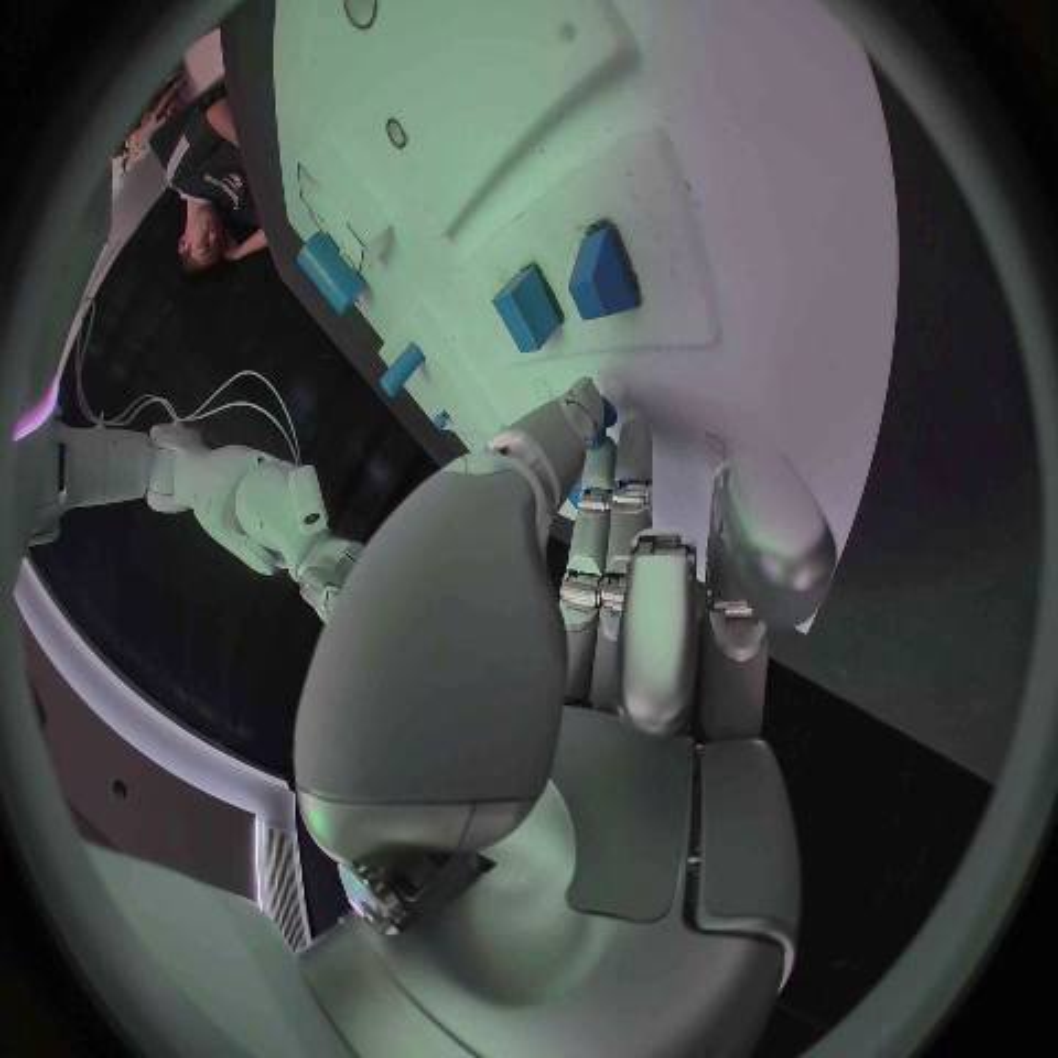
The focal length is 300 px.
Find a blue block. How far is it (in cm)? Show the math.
Location: (527, 307)
Edges: (513, 280), (543, 341)
Span in the image = sqrt((543 - 513)^2 + (341 - 280)^2) = 68 px
Real span ≈ 2.2 cm
Distance = focal length * real span / span in the image = 300 * 2.2 / 68 = 9.7 cm
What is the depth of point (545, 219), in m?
0.08
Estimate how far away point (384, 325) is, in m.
0.24
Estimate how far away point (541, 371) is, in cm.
15.5
